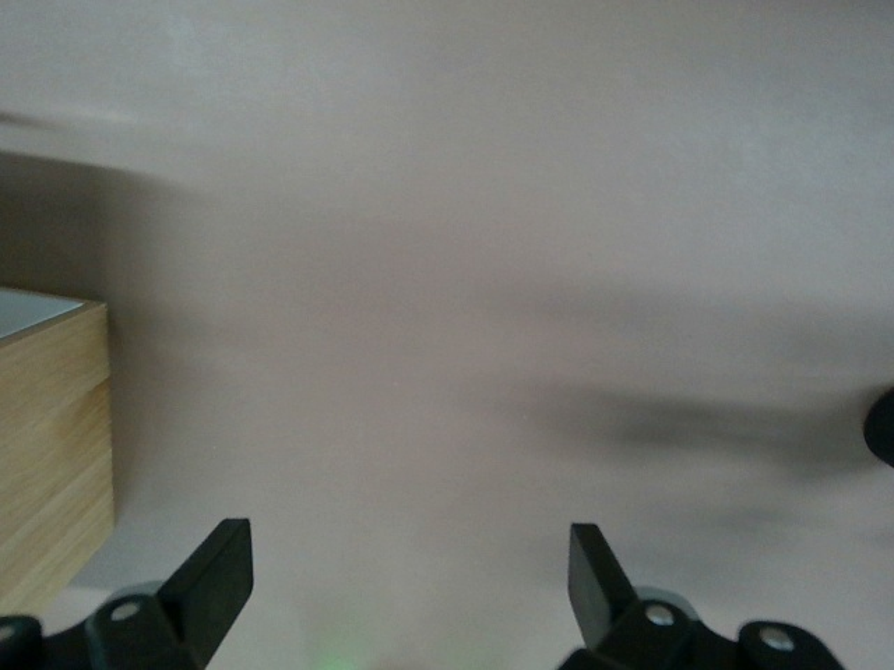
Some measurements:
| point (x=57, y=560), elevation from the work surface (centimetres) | 9 |
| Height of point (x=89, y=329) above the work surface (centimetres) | 3 |
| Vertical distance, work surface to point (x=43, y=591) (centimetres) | 11 |
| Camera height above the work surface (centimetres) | 48 |
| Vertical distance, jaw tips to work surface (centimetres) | 35 |
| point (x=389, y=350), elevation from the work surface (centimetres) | 0 |
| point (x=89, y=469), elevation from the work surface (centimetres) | 4 |
